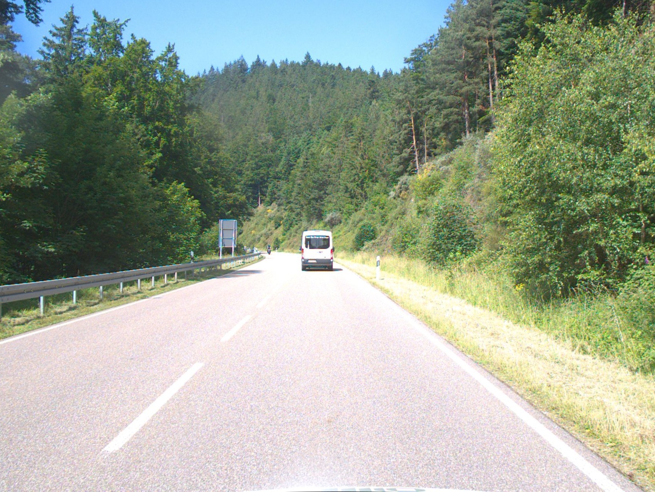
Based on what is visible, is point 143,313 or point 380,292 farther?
point 380,292

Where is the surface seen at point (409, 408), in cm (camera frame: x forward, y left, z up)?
(642, -80, -150)

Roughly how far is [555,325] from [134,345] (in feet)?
24.8

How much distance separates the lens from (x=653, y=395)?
274 inches

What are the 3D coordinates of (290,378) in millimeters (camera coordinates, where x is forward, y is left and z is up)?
(7768, 429, -1480)

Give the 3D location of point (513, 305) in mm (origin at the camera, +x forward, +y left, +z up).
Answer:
(14572, -4114, -1258)

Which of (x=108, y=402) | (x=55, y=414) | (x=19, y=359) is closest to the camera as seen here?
(x=55, y=414)

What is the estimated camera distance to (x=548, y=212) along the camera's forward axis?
46.4 ft

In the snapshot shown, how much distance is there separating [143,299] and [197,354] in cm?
1080

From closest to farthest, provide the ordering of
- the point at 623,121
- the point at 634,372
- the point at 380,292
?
the point at 634,372
the point at 623,121
the point at 380,292

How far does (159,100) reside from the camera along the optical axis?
69946 millimetres

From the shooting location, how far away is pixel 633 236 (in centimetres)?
1514

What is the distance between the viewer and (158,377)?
307 inches

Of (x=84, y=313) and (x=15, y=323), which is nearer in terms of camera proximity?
(x=15, y=323)

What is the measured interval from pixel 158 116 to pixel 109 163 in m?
44.5

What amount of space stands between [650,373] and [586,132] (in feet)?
20.4

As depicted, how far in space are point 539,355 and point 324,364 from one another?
3046 mm

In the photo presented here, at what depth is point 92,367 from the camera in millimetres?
8361

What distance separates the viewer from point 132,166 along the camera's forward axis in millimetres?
34044

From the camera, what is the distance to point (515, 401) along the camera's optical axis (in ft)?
21.9

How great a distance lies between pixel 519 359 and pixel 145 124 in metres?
66.4

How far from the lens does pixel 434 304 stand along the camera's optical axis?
58.0 ft

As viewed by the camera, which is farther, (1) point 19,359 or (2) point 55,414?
(1) point 19,359
